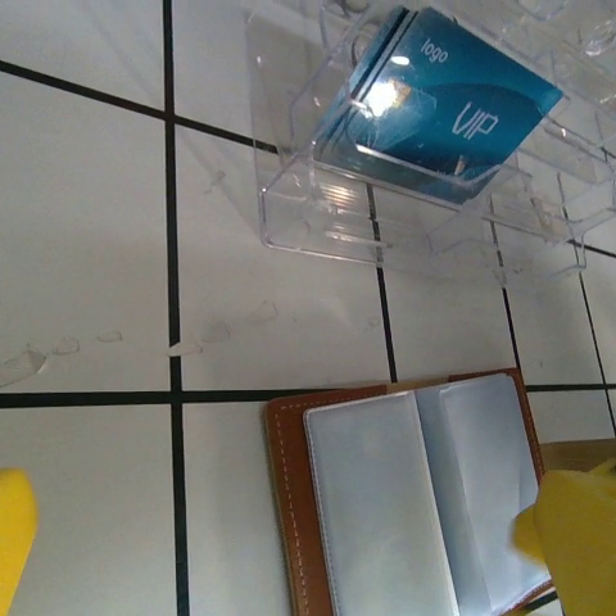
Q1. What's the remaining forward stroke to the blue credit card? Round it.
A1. Approximately 12 centimeters.

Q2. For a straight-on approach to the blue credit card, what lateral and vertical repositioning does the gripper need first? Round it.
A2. 5 centimeters right and 6 centimeters up.

